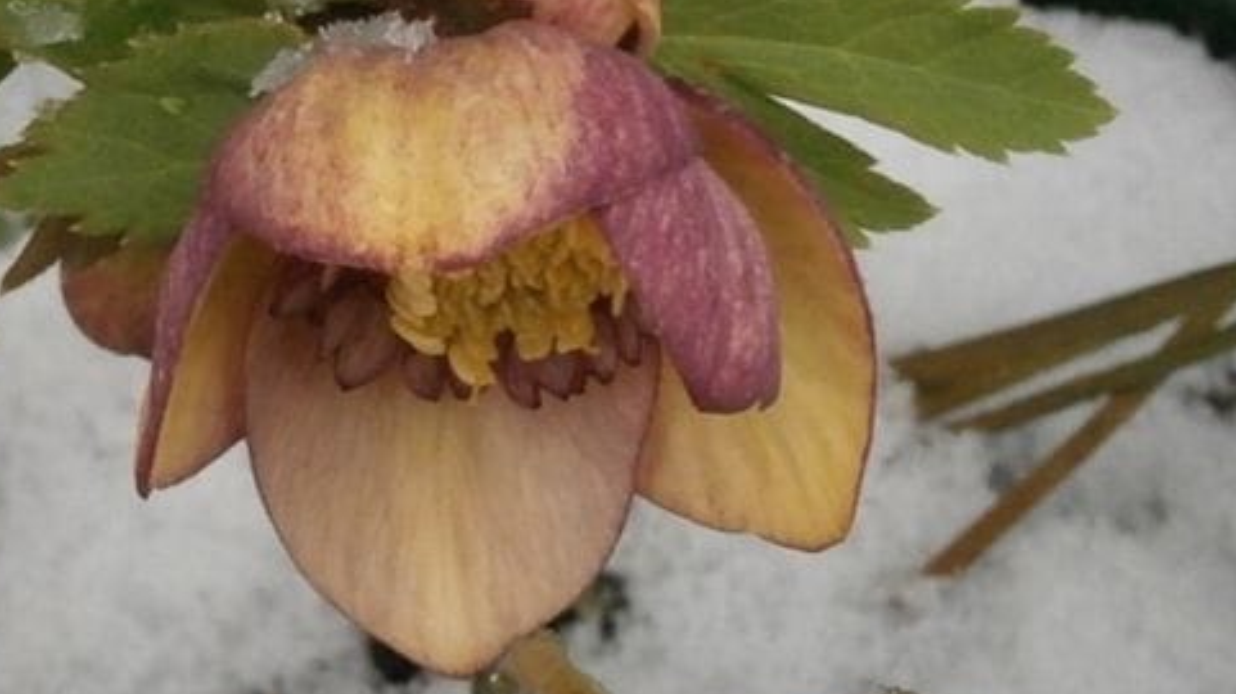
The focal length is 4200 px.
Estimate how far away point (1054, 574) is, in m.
0.462
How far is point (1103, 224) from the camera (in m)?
0.490
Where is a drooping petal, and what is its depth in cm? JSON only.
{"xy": [443, 142], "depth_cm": 31.5}
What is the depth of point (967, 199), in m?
0.494
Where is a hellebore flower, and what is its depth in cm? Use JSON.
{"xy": [504, 327], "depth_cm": 35.0}
